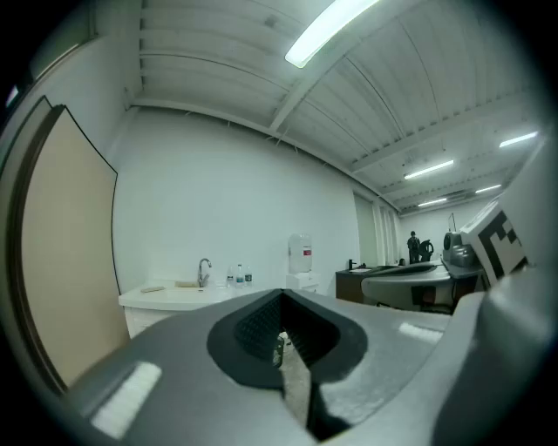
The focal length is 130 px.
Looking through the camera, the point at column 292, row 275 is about 1.39 m away.
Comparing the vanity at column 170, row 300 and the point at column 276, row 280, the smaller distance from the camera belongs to the vanity at column 170, row 300.
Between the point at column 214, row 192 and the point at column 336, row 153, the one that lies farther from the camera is the point at column 336, row 153.
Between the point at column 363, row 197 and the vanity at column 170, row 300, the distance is 4.23 m.
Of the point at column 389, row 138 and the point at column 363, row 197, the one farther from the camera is the point at column 363, row 197.
